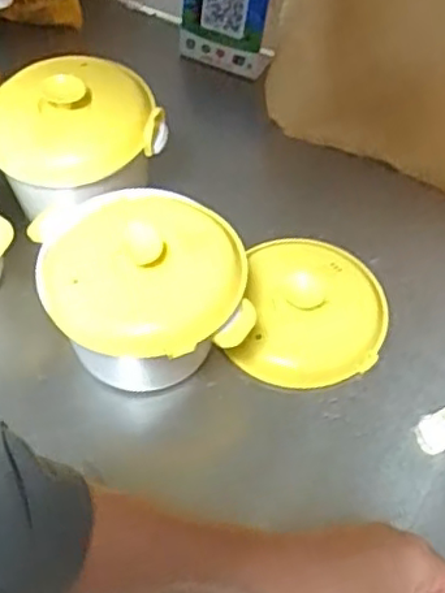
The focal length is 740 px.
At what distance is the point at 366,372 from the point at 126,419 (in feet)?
0.784

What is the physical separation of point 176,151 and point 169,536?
0.673m

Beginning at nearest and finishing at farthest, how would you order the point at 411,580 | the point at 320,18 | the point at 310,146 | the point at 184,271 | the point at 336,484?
the point at 411,580 < the point at 184,271 < the point at 336,484 < the point at 320,18 < the point at 310,146

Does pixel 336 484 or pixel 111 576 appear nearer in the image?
pixel 111 576

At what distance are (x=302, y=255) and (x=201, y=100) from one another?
12.74 inches

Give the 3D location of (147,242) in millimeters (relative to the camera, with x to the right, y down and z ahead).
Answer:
(-64, -44, 619)

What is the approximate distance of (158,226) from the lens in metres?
0.628

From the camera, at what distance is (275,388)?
0.720 metres

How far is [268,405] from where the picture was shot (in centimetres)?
71.2

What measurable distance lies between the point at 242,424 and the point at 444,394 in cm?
19.1

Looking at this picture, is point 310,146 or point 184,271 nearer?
point 184,271

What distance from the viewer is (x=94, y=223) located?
0.646 m

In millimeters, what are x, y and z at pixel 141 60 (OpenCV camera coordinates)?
(-109, -309, 989)

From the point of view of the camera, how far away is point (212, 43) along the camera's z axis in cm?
95.5

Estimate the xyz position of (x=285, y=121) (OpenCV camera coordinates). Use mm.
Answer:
(71, -203, 891)

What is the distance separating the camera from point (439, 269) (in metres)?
0.837

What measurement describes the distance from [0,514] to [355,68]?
64.2 centimetres

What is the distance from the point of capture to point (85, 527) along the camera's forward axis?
0.355 m

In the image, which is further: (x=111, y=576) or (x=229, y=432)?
(x=229, y=432)

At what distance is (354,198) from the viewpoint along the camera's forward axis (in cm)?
90.4

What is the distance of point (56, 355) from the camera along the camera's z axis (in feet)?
2.450

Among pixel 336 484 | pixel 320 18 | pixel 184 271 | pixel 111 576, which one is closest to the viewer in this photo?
pixel 111 576

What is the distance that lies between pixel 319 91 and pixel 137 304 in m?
0.387
